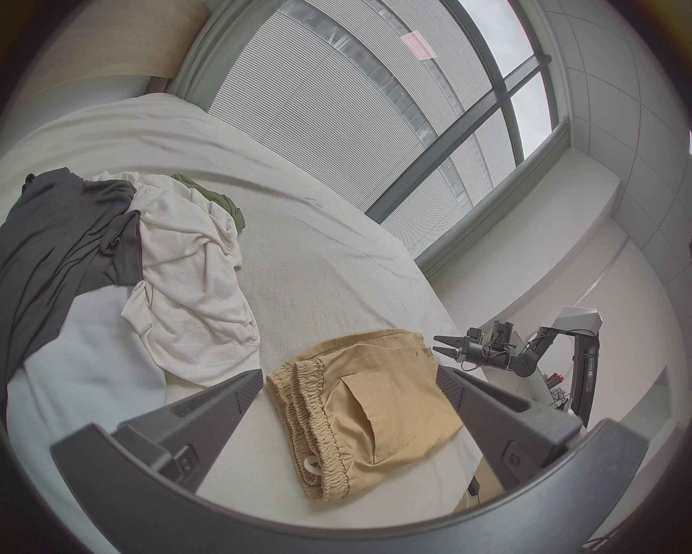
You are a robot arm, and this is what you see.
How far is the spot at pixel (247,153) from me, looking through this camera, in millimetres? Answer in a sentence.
Relative to the camera, the spot at pixel (247,153) sits at a depth of 564 mm.
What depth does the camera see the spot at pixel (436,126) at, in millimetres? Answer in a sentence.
From the lens, the spot at pixel (436,126) is about 1070 mm away.
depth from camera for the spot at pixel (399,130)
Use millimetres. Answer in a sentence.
Judging by eye, the spot at pixel (399,130) is 1050 mm from the camera.
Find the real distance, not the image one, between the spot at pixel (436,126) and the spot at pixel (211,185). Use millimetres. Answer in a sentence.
Measured in 3D, the distance from the spot at pixel (436,126) to the spot at pixel (211,185) is 1533 mm.
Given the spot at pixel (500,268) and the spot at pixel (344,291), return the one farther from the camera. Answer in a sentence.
As for the spot at pixel (500,268) and the spot at pixel (344,291), the farther away is the spot at pixel (500,268).
